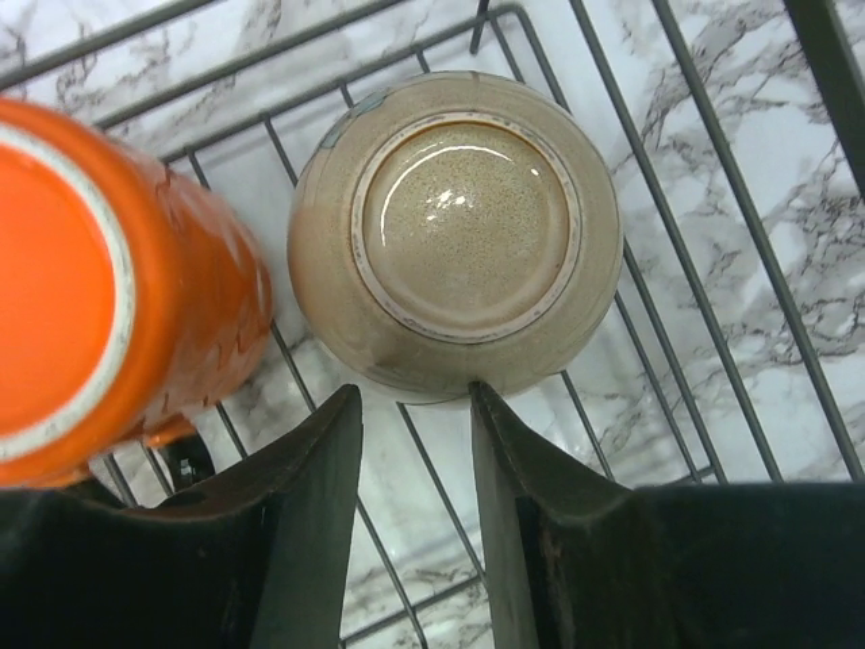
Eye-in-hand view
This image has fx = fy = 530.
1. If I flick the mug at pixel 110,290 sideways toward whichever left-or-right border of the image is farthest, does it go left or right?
right
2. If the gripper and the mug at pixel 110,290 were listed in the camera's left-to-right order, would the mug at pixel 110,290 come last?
no
